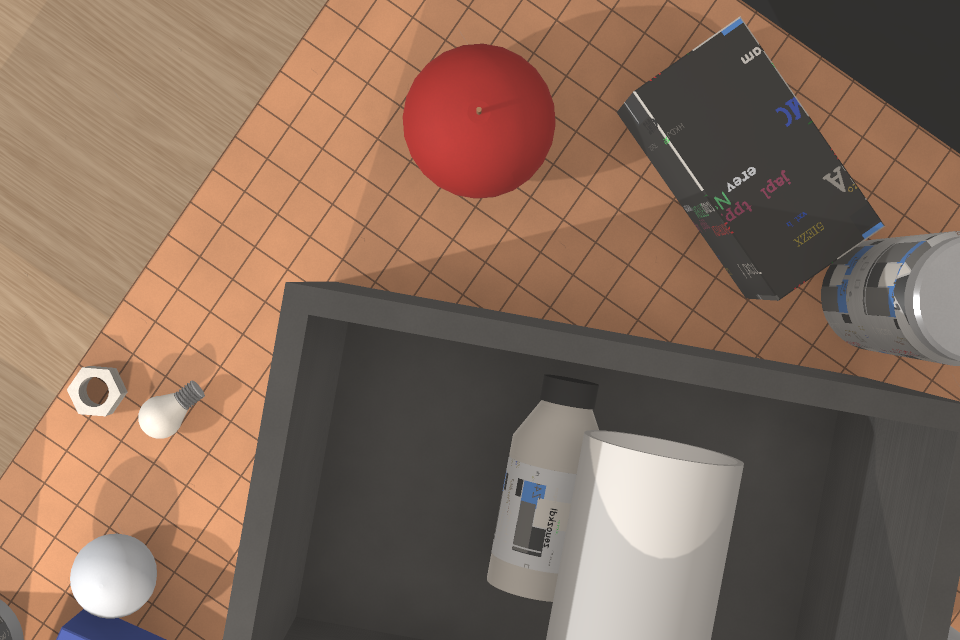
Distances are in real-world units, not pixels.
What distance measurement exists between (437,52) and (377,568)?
0.289 m

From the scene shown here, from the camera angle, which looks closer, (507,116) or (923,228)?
(507,116)

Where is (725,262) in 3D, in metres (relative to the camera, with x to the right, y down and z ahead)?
(0.134, -0.031, 0.664)

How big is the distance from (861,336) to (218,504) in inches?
14.16

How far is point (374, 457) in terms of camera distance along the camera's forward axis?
0.678 m

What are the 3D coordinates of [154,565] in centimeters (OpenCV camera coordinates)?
(-17.7, 13.3, 66.1)

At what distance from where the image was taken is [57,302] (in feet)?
4.635

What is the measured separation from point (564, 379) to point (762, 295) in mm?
111

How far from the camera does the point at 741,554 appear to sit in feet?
2.228

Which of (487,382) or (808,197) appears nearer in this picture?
(808,197)

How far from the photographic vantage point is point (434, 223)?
676 mm

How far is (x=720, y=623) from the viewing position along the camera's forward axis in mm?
680

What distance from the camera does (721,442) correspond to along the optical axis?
0.677 meters

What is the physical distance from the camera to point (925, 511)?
1.738 ft

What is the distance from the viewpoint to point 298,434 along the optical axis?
21.52 inches

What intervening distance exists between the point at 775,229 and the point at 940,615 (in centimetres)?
19.7

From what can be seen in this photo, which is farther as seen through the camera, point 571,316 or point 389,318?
point 571,316
